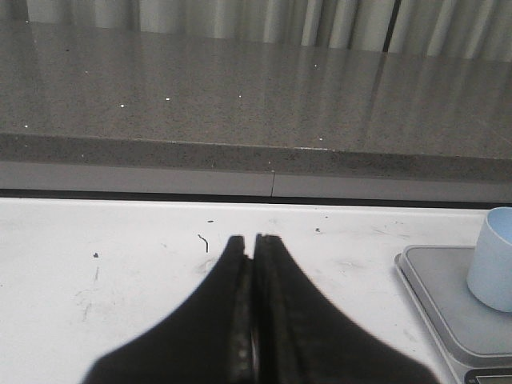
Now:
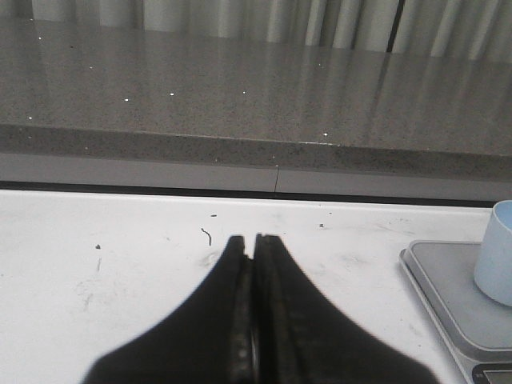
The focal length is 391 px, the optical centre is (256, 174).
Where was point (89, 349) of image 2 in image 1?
[87, 359]
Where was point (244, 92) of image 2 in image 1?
[240, 96]
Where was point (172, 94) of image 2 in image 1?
[168, 98]
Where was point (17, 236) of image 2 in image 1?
[15, 245]
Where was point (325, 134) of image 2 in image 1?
[320, 139]
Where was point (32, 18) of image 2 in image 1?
[27, 20]
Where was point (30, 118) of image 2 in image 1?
[25, 126]
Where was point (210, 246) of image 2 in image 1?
[207, 252]
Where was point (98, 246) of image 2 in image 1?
[95, 255]
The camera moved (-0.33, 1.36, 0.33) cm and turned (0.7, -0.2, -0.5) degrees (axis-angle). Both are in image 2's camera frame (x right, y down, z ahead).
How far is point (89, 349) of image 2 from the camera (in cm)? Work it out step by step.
In image 1: (87, 359)
Lens distortion: small
Corrected for the turn = (87, 359) rotated by (-0.7, 0.2, 0.5) degrees = (86, 363)
Shift in y = 363 - 349 = 14 px
Pixels from centre = 363 - 174 = 189 px
Depth = (focal length * move down - pixels from centre * move ahead) / shift = (391 * 1.36 - 189 * 0.33) / 14 = (531.76 - 62.37) / 14 = 469.39 / 14 = 33.5 cm
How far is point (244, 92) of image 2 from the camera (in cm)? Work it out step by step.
In image 1: (240, 96)
Lens distortion: small
Corrected for the turn = (240, 96) rotated by (-0.7, 0.2, 0.5) degrees = (242, 101)
Shift in y = 101 - 92 = 9 px, too small to triangulate
Depth ≈ 68.4 cm
